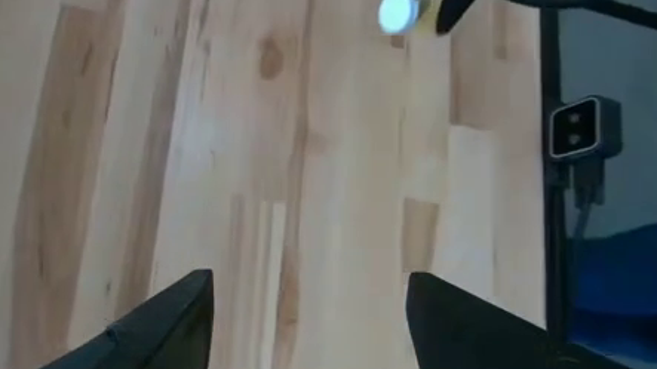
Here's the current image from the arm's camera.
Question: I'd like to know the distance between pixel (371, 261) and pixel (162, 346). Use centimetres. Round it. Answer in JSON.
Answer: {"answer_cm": 30}

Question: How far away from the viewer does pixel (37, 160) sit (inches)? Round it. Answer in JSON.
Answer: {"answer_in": 12}

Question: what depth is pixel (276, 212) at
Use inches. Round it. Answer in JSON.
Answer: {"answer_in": 14}

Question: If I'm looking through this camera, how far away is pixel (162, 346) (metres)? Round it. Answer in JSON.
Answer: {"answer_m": 0.07}

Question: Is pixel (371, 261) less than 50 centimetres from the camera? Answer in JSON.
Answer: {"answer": true}

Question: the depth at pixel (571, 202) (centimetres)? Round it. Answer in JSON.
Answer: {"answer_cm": 44}

